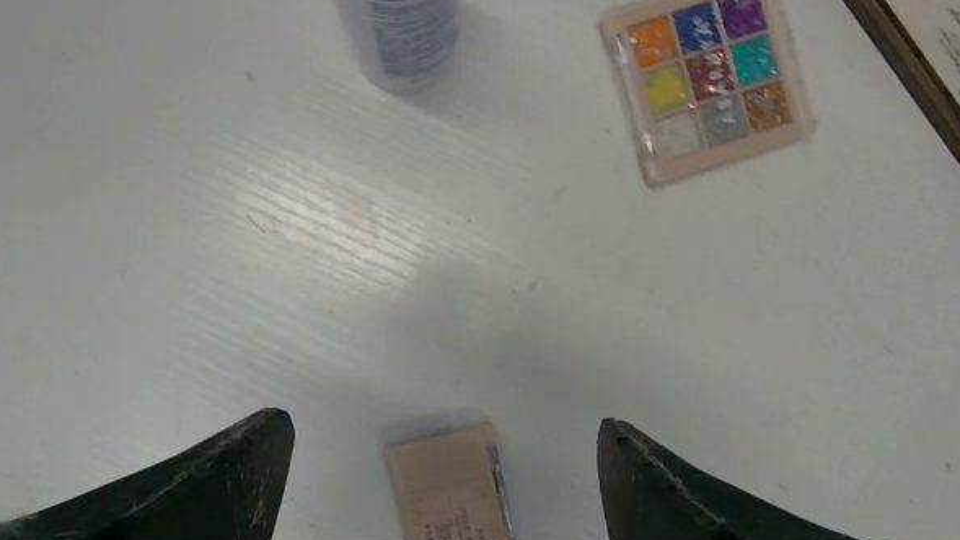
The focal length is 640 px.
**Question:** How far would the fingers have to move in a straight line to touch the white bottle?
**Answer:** 12.0cm

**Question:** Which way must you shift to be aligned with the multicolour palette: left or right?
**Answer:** right

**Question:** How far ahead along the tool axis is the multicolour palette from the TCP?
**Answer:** 17.8cm

